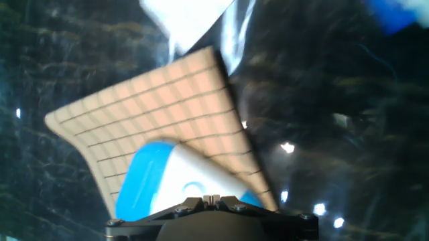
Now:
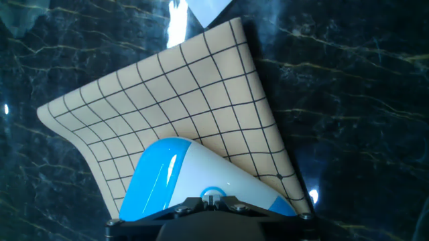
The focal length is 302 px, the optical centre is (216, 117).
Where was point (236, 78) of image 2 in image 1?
[210, 94]
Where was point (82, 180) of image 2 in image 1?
[82, 177]
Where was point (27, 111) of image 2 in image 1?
[34, 117]
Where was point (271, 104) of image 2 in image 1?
[238, 114]
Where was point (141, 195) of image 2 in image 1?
[133, 189]
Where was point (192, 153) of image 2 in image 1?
[177, 154]
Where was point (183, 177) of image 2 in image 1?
[168, 174]
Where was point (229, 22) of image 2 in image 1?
[204, 49]
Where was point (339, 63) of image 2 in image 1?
[290, 83]
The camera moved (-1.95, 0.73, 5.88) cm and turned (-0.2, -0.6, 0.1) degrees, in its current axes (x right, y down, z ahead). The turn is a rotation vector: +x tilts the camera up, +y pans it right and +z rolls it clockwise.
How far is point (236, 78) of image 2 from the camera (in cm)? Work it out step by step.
Same point in image 1: (210, 94)
Lens distortion: small
Without the rotation = (210, 94) rotated by (0.2, 0.6, -0.1) degrees = (213, 93)
Shift in x = 213 - 236 = -23 px
Pixels from centre = 213 - 216 = -3 px
Depth = (focal length · move right - pixels from centre · move ahead) / shift = (302 · (-1.95) - (-3) · 5.88) / (-23) = (-588.9 - (-17.64)) / (-23) = -571.26 / (-23) = 24.8 cm
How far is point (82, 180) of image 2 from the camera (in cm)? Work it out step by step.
Same point in image 1: (82, 177)
Lens distortion: small
Without the rotation = (82, 177) rotated by (0.2, 0.6, -0.1) degrees = (86, 176)
Shift in x = 86 - 82 = 4 px, too small to triangulate
Depth ≈ 37.3 cm
